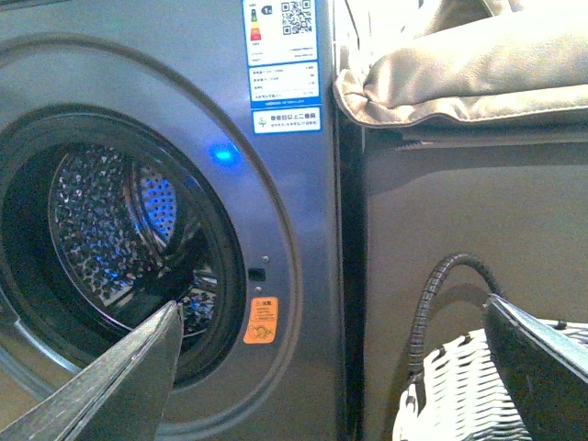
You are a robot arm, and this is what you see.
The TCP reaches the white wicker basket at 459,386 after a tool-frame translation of 14 cm right, 22 cm down and 13 cm forward.
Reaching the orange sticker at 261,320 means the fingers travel 5 cm left, 22 cm down and 22 cm forward.
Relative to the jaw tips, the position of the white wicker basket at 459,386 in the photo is lower.
